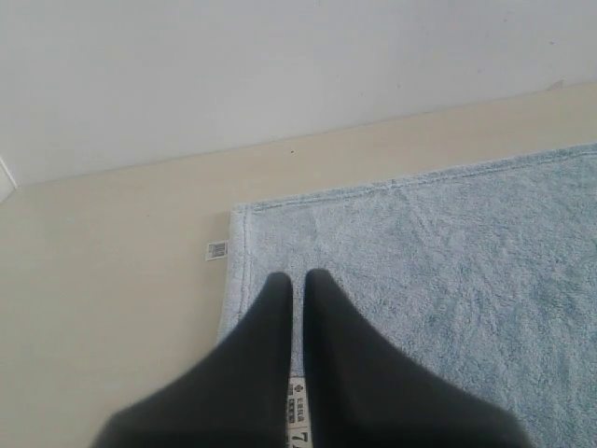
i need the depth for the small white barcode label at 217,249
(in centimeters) 47.0 centimeters.
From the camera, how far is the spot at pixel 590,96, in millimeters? 597 millimeters.
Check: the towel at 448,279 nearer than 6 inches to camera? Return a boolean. False
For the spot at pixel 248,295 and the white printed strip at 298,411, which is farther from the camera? The spot at pixel 248,295.
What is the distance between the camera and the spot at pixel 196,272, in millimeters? 445 millimeters.
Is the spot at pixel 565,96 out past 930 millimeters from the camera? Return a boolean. False
